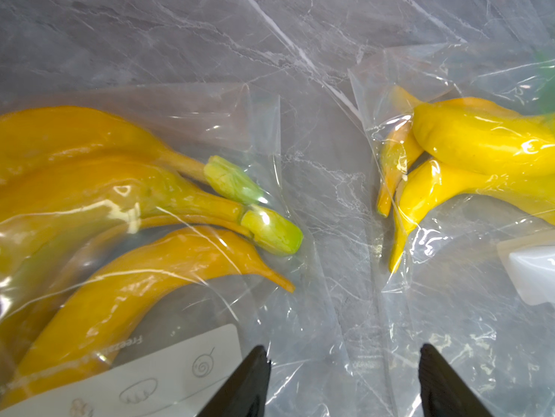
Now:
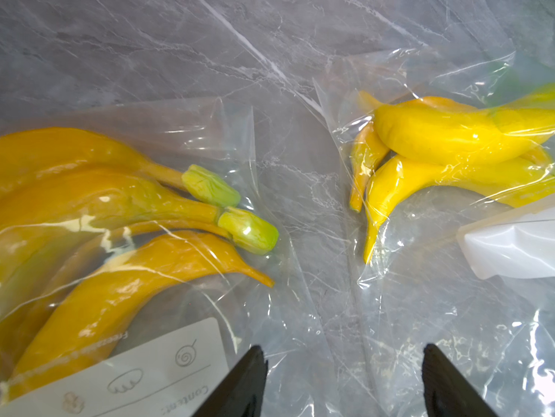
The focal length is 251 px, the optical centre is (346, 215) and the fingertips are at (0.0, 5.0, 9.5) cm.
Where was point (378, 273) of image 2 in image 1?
[403, 283]
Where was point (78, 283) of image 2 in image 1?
[87, 280]
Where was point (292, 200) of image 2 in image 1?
[316, 199]
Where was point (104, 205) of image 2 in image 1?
[120, 196]
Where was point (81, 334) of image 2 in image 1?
[89, 333]
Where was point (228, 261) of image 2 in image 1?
[248, 262]
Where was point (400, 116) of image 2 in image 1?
[443, 118]
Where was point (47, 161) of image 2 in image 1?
[61, 143]
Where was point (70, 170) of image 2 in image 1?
[84, 155]
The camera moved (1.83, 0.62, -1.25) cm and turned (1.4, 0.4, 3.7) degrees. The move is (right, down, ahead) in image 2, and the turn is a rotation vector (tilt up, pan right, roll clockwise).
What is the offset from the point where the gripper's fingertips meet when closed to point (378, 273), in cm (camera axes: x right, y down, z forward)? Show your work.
Same point in image 1: (403, 283)
Lens distortion: small
Corrected for the turn = (403, 283) rotated by (-1.4, -0.4, -3.7) degrees = (406, 286)
Parallax in x = 406 - 378 = 28 px
Pixels from centre = 406 - 346 = 60 px
Depth = (focal length * move right - pixels from centre * move ahead) / parallax = (251 * 1.83 - 60 * (-1.25)) / 28 = (459.33 - (-75)) / 28 = 534.33 / 28 = 19.1 cm
Right of the camera ≈ 2.5 cm
Down from the camera ≈ 4.1 cm
From the fingertips = (right, down, depth) - fingertips = (2.5, 4.1, 19.1) - (0.0, 5.0, 9.5) = (2.5, -0.9, 9.6) cm
Is that point where the fingertips would close? no
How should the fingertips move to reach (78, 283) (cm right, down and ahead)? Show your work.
Same point in image 1: (87, 280)
Lens distortion: small
Corrected for the turn = (87, 280) rotated by (-1.4, -0.4, -3.7) degrees = (86, 304)
Parallax in y = 304 - 283 = 21 px
Pixels from centre = 304 - 215 = 89 px
Depth = (focal length * move down - pixels from centre * move ahead) / parallax = (251 * 0.62 - 89 * (-1.25)) / 21 = (155.62 - (-111.25)) / 21 = 266.87 / 21 = 12.7 cm
Right of the camera ≈ -13.5 cm
Down from the camera ≈ 3.2 cm
From the fingertips = (right, down, depth) - fingertips = (-13.5, 3.2, 12.7) - (0.0, 5.0, 9.5) = (-13.5, -1.8, 3.2) cm
Is that point where the fingertips would close? no
